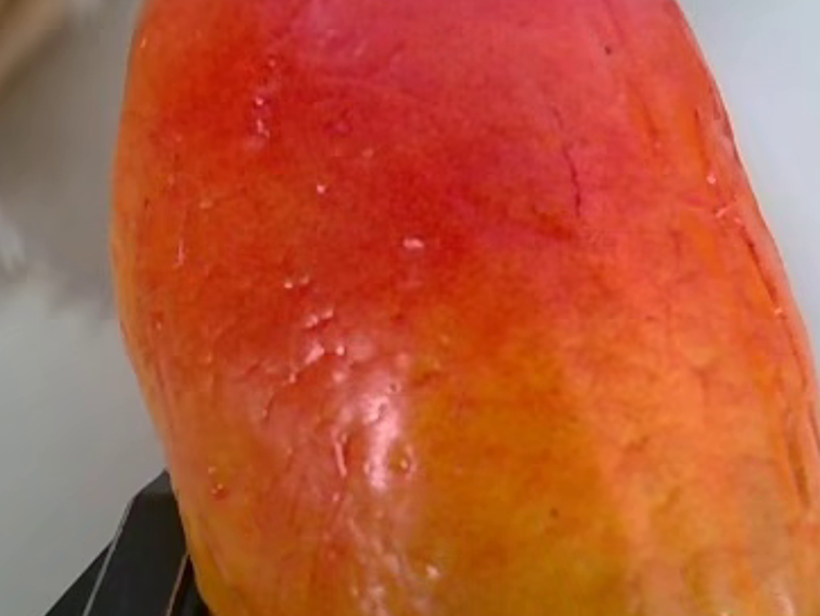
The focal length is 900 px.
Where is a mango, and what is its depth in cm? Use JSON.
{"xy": [481, 404], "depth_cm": 5.5}
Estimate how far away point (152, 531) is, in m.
0.071
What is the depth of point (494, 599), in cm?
5.4
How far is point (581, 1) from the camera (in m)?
0.063
